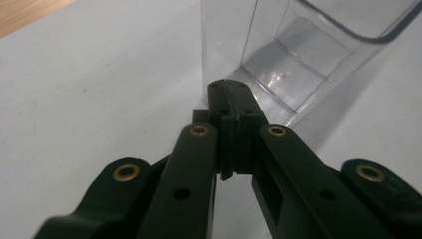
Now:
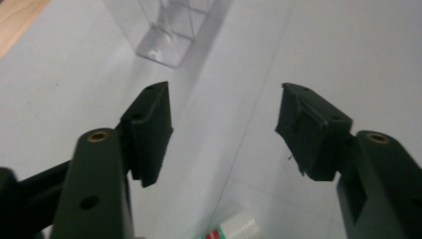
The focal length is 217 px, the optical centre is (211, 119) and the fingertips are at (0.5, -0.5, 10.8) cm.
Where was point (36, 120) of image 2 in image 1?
[31, 136]
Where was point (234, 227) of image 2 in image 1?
out of view
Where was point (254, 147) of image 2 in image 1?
out of view
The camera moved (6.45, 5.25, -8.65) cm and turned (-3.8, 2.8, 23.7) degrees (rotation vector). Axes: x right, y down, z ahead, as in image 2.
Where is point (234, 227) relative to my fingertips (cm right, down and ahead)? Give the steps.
Match in image 1: out of view, so can't triangulate
Depth by eye: about 16.3 cm
Right of the camera = (x - centre x) * depth / focal length = (234 - 211) * 16.3 / 217 = 1.7 cm
Down from the camera = (y - centre y) * depth / focal length = (227 - 119) * 16.3 / 217 = 8.1 cm
From the fingertips = (right, down, depth) - fingertips = (1.7, 8.1, 16.3) - (0.5, -0.5, 10.8) = (1.2, 8.6, 5.5) cm
If I closed now, would that point be between the fingertips? no
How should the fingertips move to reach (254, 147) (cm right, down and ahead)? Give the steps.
Match in image 1: out of view, so can't triangulate
Depth by eye: about 20.2 cm
Right of the camera = (x - centre x) * depth / focal length = (254 - 211) * 20.2 / 217 = 4.0 cm
Down from the camera = (y - centre y) * depth / focal length = (147 - 119) * 20.2 / 217 = 2.6 cm
From the fingertips = (right, down, depth) - fingertips = (4.0, 2.6, 20.2) - (0.5, -0.5, 10.8) = (3.5, 3.1, 9.4) cm
If I closed now, would that point be between the fingertips? no
